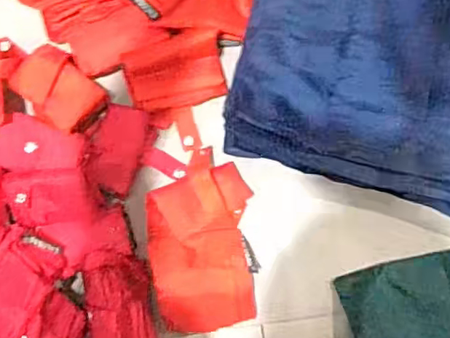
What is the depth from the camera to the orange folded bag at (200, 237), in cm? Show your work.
Opposite edges: (194, 164), (200, 333)
Physical size across the line of sight ≈ 17.6 cm
Apparent size = sqrt((200 - 194)^2 + (333 - 164)^2) = 169 px
Focal length ≈ 560 px
Depth = focal length * physical size / apparent size = 560 * 17.6 / 169 = 58.3 cm
